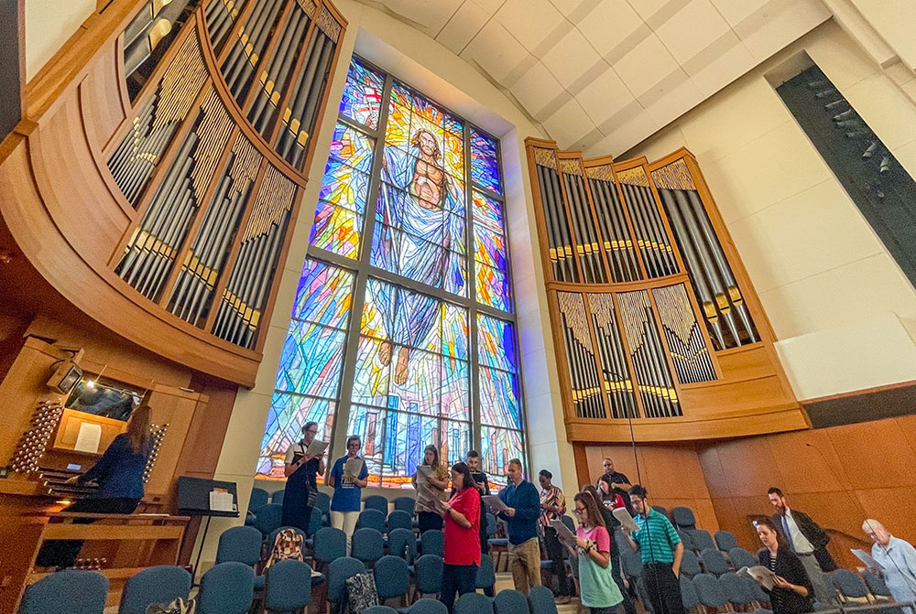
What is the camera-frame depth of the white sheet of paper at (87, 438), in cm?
321.5
